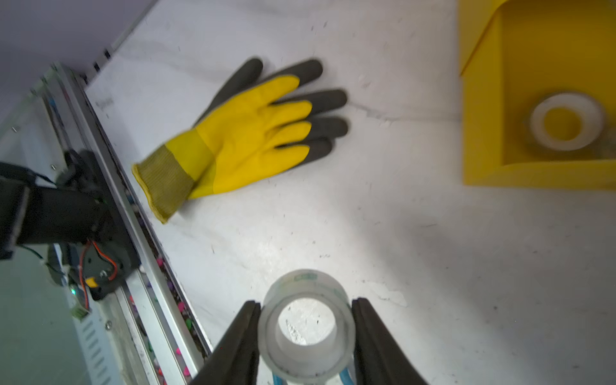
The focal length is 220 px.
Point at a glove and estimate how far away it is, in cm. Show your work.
Pixel: (257, 134)
Endpoints: (132, 171), (330, 89)
Size in the image = sqrt((330 - 132)^2 + (171 - 89)^2) = 214 px
Physical size ≈ 22.7 cm
Distance = focal length * physical size / size in the image = 220 * 22.7 / 214 = 23.3 cm
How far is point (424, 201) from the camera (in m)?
0.188
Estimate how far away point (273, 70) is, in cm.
25.8
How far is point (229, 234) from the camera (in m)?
0.236
